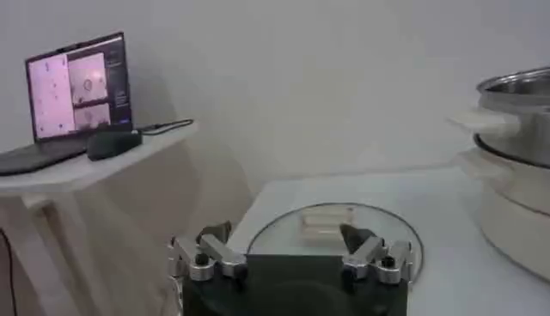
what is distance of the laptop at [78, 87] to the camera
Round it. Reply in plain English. The camera is separated from the laptop at [78, 87] by 75 cm.
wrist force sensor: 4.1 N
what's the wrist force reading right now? 4.1 N
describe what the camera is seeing A gripper faces a white table with a round clear lid and stacked pots on the right, with an open laptop and a mouse on a white stand to the left.
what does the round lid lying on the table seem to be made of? clear glass with a dark rim
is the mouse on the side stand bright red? No, the mouse is black.
